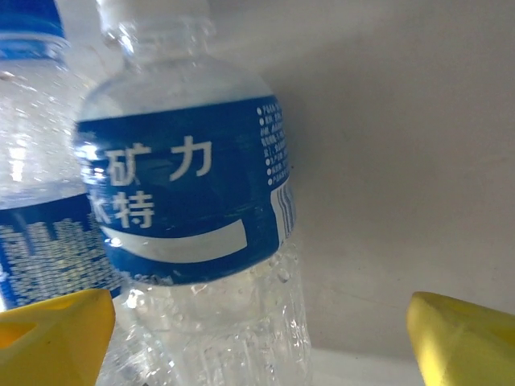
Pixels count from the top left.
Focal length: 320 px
Is the breadth of the label located at (191, 200) smaller than 10 centimetres?
A: Yes
B: No
A
The bottle located at (181, 152) — depth?
A: 7 centimetres
B: 25 centimetres
C: 16 centimetres
D: 11 centimetres
A
